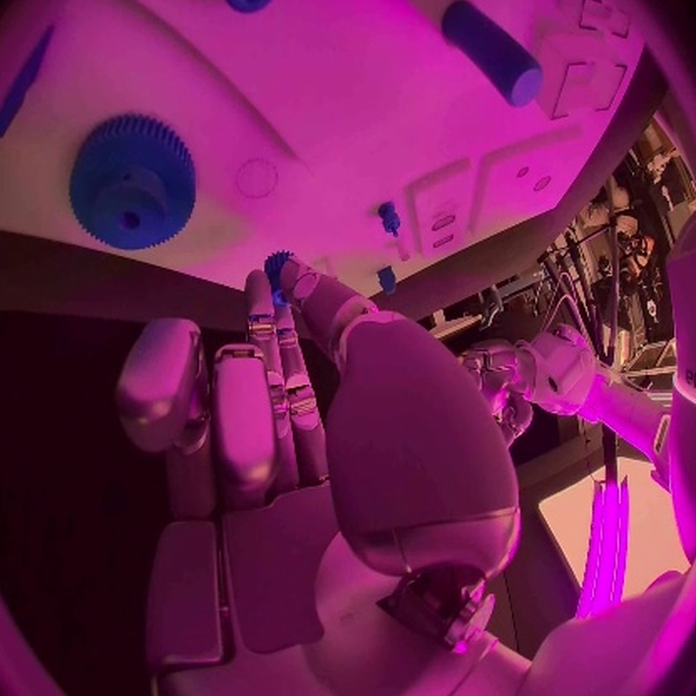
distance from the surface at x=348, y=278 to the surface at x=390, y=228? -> 9.8 cm
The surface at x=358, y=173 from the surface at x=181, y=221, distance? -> 10.1 cm
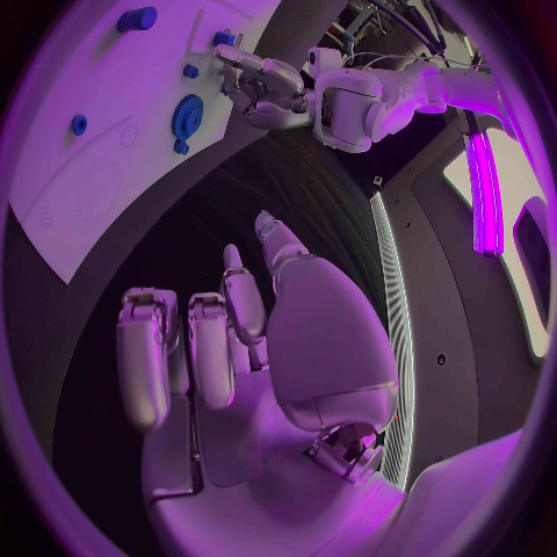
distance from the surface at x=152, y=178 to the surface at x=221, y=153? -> 25.2 cm
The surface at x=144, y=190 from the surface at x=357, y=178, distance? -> 293.6 cm
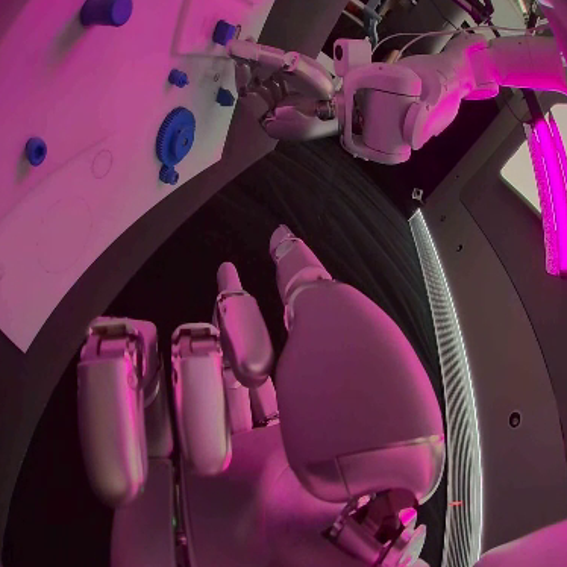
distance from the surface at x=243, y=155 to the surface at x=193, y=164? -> 22.8 cm
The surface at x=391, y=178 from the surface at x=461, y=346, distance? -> 197.0 cm
